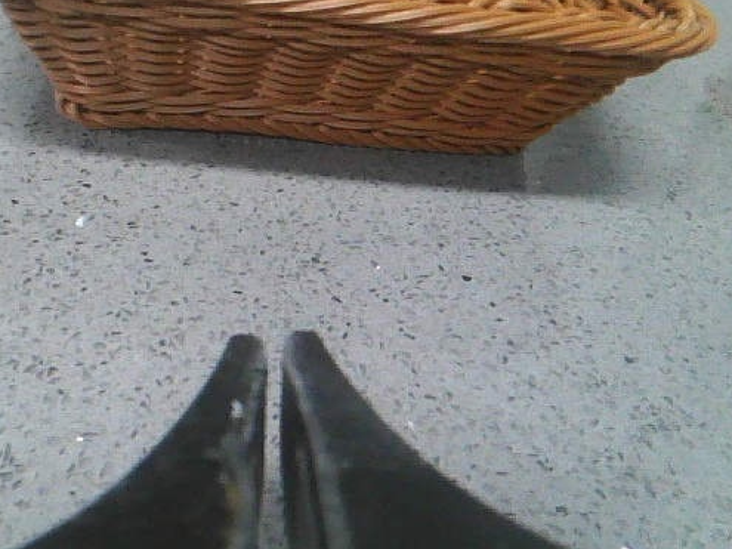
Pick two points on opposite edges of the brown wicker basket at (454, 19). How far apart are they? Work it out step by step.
Real size ≈ 21.2 cm
Edge pixels: (12, 19), (712, 19)
Size in the image = 712 - 12 = 700 px
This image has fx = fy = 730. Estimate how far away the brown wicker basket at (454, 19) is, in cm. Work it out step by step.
Distance from the camera = focal length * real size / size in the image = 730 * 21.2 / 700 = 22.1 cm
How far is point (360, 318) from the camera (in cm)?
19.3
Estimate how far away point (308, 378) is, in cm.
9.6
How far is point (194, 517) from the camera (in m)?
0.06
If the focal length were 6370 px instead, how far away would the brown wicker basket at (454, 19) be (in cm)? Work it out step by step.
Distance from the camera = focal length * real size / size in the image = 6370 * 21.2 / 700 = 192.9 cm
